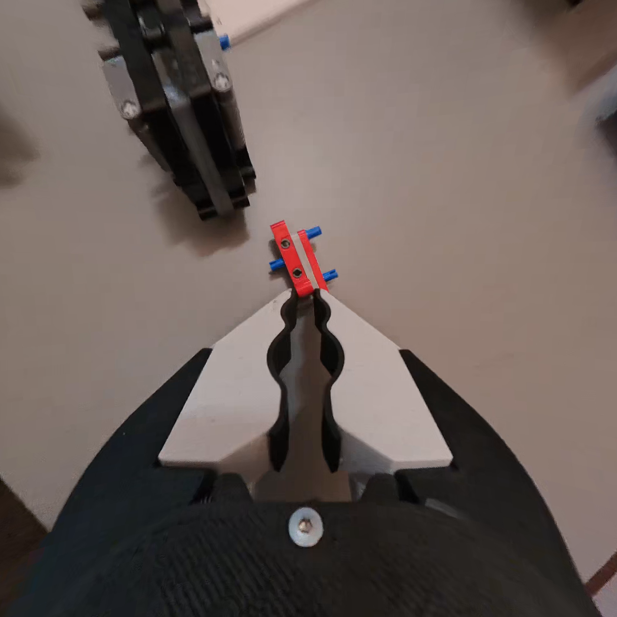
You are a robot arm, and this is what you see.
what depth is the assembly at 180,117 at approx. 0.105 m
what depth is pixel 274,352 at approx. 0.095 m
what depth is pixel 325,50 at approx. 0.176 m
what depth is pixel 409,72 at approx. 0.183 m
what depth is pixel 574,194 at approx. 0.197 m
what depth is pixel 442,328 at approx. 0.182 m
